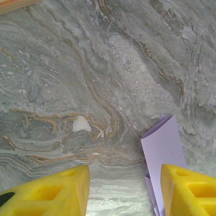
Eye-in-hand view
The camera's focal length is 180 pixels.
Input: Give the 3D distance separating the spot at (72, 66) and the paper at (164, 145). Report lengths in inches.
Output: approximately 6.8 inches
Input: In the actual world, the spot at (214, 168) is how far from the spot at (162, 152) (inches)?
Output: approximately 6.8 inches
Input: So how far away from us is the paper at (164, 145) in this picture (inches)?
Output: approximately 10.2 inches
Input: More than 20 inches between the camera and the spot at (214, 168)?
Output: nope
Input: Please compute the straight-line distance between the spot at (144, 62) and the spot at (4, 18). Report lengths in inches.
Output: approximately 7.0 inches
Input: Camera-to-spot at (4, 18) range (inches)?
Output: approximately 6.5 inches
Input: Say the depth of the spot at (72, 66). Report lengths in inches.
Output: approximately 7.7 inches
